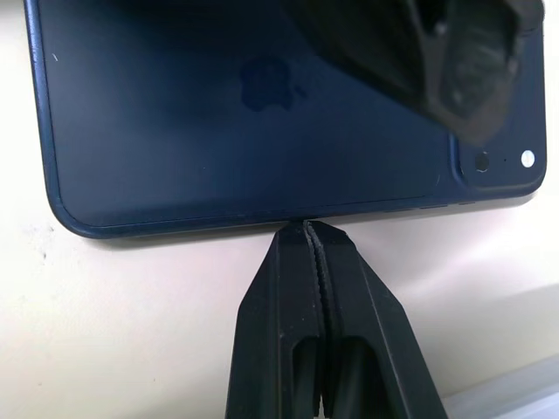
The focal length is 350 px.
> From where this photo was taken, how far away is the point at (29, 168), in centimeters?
Approximately 9.3 centimeters.
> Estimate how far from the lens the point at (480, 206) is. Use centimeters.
Roughly 13.2 centimeters.
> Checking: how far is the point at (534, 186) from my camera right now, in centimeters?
Maybe 12.8 centimeters.
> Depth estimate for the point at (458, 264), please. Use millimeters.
124 millimeters.
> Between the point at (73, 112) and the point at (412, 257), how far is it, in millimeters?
Roughly 111 millimeters.
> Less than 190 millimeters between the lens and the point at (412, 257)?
Yes.
